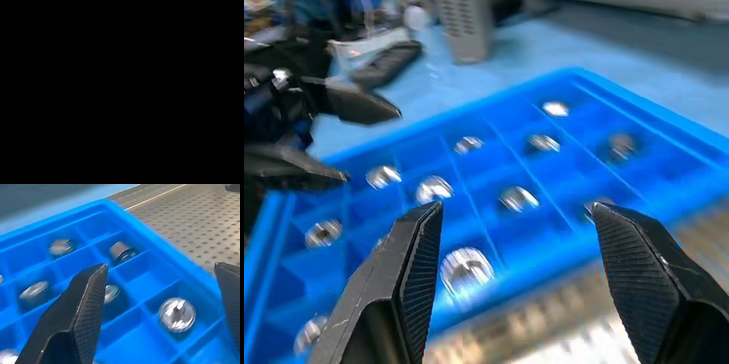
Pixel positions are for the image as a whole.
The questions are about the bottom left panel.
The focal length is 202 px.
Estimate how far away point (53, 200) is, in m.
0.440
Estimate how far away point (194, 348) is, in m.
0.169
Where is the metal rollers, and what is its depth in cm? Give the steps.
Pixel: (177, 313)
Opposite edges: (163, 303), (190, 327)
Span in the image = √((190 − 163)² + (327 − 303)²) = 36 px
Actual span ≈ 3.3 cm
Distance from the camera = focal length × actual span ÷ span in the image = 202 × 3.3 ÷ 36 = 18.5 cm
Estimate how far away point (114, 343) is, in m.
0.192
